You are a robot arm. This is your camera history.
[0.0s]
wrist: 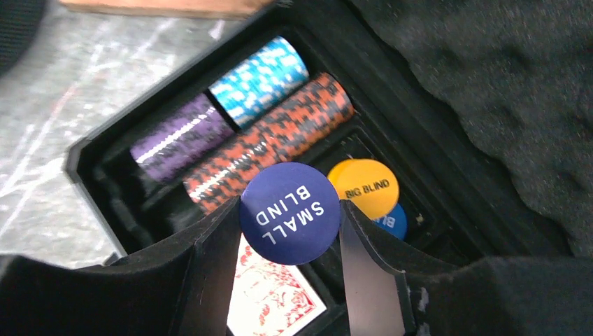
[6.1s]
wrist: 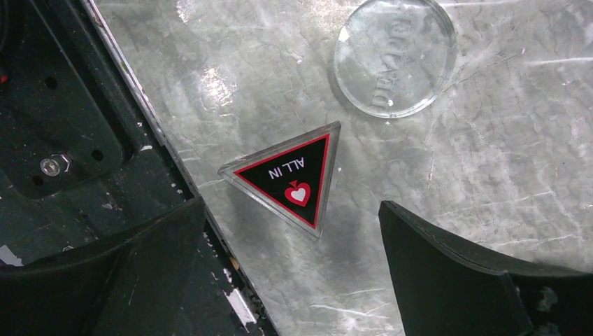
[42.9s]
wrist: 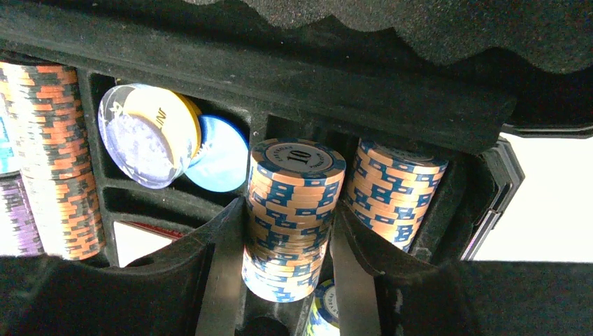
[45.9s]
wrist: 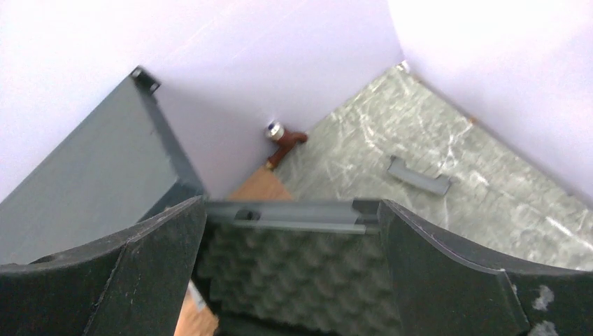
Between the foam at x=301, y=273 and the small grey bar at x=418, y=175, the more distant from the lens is the small grey bar.
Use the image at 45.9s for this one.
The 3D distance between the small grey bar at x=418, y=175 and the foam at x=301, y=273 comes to 10.3 inches.
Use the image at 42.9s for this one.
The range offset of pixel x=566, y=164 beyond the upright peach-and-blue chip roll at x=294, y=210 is 1.3 inches.
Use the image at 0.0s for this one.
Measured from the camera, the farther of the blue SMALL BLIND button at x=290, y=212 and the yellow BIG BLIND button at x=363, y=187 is the yellow BIG BLIND button.
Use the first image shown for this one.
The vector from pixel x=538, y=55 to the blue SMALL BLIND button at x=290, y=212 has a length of 6.0 inches.
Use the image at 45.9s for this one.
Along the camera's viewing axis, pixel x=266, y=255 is 14.5 inches out.
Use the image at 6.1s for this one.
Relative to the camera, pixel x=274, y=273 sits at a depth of 7.7 inches.
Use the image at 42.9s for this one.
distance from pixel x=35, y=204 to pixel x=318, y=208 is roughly 7.3 inches
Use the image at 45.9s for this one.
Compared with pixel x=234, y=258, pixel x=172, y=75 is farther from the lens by 3.0 inches.
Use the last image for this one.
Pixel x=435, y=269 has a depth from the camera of 3.3 inches.
